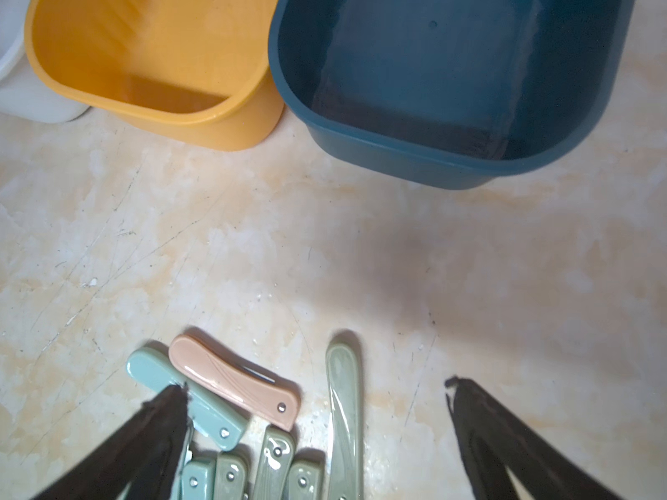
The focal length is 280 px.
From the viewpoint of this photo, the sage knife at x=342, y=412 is 18.9 cm away.
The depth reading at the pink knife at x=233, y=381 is 18.9 cm.
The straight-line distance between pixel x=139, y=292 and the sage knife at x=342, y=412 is 17.4 cm.
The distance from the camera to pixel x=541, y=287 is 19.1 cm.
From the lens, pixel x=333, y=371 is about 19.0 cm away.
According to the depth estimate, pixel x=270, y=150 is 21.5 cm from the camera.
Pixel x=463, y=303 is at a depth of 19.3 cm.
